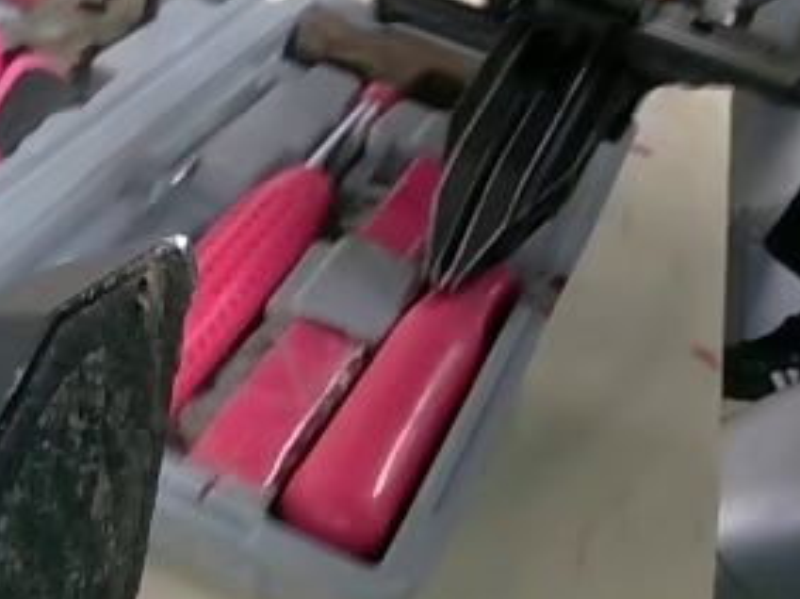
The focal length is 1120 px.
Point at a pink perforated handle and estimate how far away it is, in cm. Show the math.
Position in the image: (360, 476)
Opposite edges: (363, 379), (450, 426)
Apparent span = √((450 − 363)² + (426 − 379)²) = 99 px
True span ≈ 2.0 cm
Depth = focal length × true span / apparent span = 1120 × 2.0 / 99 = 22.6 cm
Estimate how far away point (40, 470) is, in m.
0.07
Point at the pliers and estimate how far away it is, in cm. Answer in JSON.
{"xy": [21, 72], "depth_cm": 28.3}
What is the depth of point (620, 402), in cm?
26.4
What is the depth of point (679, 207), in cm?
33.6
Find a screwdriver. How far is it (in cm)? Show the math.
Position in the image: (247, 255)
Opposite edges: (226, 212), (295, 261)
Apparent span = √((295 − 226)² + (261 − 212)²) = 85 px
True span ≈ 2.0 cm
Depth = focal length × true span / apparent span = 1120 × 2.0 / 85 = 26.4 cm
